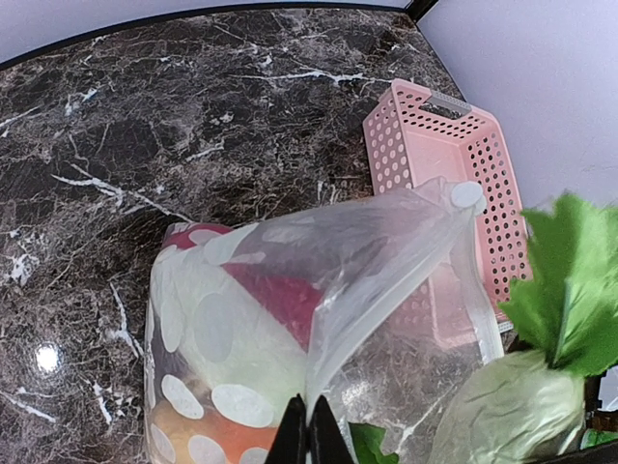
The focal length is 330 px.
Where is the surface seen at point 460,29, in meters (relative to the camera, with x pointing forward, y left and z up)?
(0.532, -0.324, 0.414)

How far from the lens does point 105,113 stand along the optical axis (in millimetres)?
288

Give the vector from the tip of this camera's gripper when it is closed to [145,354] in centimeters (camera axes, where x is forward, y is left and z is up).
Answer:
(16.1, 13.8, -5.1)

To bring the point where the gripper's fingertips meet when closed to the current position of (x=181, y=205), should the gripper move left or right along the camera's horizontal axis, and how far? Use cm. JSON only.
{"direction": "left", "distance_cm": 11.6}

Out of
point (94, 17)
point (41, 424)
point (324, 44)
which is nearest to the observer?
point (41, 424)

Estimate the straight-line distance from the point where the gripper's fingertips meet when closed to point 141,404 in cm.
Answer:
23.1

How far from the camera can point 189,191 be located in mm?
307

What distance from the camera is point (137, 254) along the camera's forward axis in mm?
276

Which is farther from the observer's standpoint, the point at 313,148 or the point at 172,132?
the point at 313,148

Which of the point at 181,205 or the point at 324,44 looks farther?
the point at 324,44

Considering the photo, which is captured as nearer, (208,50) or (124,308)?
(124,308)

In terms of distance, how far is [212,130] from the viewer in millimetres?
331

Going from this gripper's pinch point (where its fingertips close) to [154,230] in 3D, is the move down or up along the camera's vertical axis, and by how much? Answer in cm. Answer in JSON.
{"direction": "up", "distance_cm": 5.7}

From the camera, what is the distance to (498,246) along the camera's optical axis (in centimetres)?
41.9

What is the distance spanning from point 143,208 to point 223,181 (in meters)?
0.084

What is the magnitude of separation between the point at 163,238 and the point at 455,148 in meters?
0.441

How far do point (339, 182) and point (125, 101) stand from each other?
25.7 cm

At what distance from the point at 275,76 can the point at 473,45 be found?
1.453 ft

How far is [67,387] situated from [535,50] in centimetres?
81.0

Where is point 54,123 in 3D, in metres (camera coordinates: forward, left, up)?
(0.264, 0.255, 0.114)

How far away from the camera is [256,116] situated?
35.5cm

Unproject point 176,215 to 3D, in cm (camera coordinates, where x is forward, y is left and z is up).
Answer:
(29.8, 11.7, 1.7)

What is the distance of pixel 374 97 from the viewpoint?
0.435m

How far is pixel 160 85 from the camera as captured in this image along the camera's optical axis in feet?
1.046

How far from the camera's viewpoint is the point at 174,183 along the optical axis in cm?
30.3

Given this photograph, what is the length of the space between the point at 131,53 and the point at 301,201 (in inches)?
10.52

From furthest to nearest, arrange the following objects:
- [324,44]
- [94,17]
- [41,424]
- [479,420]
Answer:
[324,44], [94,17], [41,424], [479,420]
